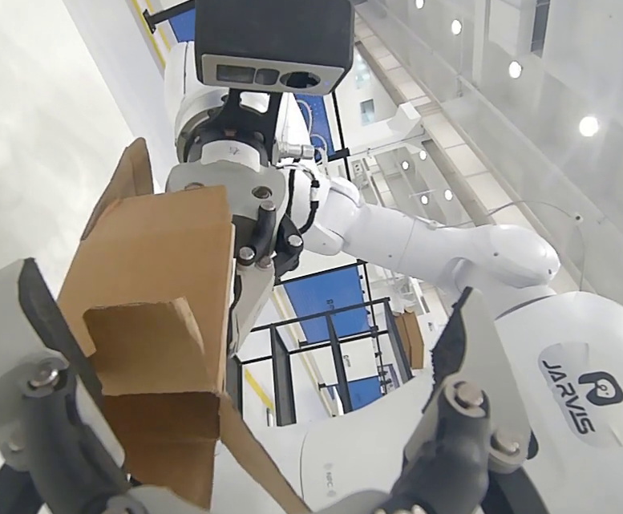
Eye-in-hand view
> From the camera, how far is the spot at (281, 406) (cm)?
200.9
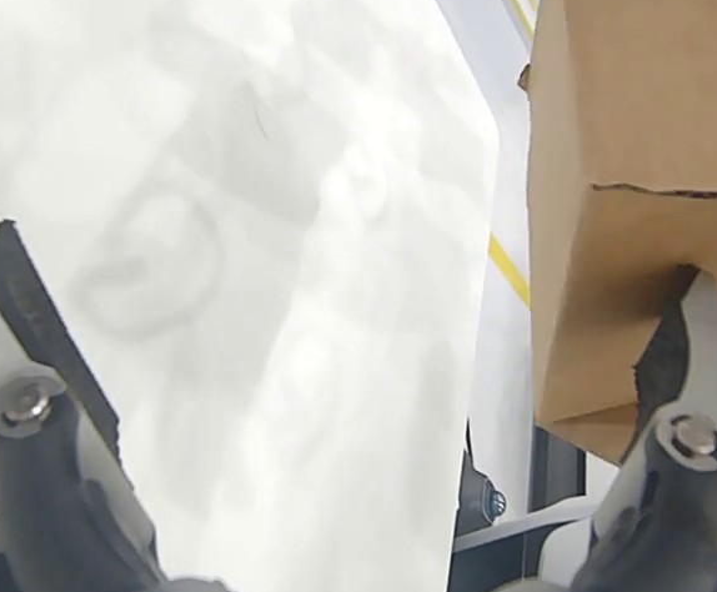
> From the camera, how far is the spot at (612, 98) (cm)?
10.8
